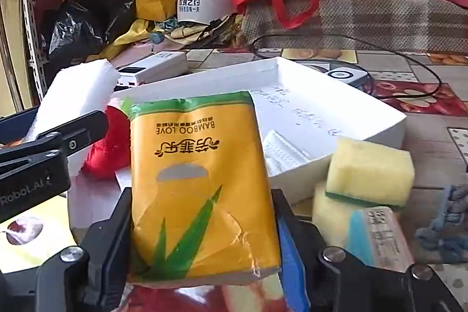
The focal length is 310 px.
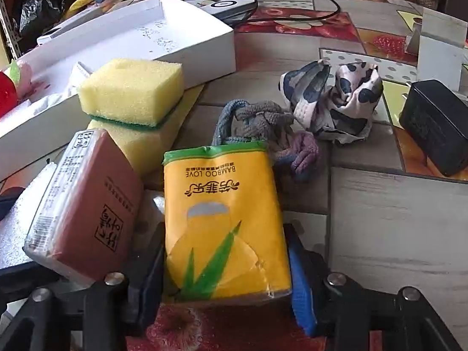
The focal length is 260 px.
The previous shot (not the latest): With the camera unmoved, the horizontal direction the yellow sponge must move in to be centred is left.
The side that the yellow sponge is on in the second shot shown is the left.
